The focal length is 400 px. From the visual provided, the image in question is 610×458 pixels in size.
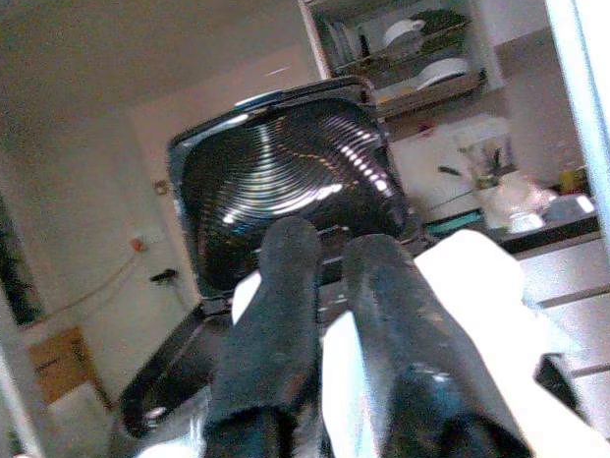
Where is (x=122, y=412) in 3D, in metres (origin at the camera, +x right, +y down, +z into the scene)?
(-0.264, 0.265, 0.578)

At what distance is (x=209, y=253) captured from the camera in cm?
85.8

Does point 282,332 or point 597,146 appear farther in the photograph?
point 597,146

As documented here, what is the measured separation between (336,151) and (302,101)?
13.5 cm

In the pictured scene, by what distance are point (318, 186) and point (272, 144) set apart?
0.449ft

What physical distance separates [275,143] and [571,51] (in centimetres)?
58.2

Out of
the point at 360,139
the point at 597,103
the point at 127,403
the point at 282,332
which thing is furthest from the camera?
the point at 360,139

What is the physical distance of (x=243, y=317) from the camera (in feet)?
0.223

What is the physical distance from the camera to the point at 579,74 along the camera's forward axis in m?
0.352

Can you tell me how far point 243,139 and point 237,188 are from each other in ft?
0.362

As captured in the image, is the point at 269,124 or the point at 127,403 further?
the point at 269,124

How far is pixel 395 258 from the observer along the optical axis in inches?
3.32

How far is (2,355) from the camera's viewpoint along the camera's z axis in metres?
0.513

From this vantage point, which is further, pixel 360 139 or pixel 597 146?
pixel 360 139

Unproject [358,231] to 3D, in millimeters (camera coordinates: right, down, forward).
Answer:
(107, 5, 800)

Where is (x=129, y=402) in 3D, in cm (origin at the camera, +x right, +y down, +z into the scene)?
(-26.3, 26.0, 59.9)

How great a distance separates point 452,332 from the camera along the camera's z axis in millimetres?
62

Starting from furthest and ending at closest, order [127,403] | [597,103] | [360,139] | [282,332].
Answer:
1. [360,139]
2. [127,403]
3. [597,103]
4. [282,332]

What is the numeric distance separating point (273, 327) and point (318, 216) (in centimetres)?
75.6

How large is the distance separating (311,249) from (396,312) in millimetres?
30

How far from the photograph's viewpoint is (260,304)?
6.9 cm

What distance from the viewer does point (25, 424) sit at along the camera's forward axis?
1.694ft

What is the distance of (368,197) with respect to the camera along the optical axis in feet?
2.643
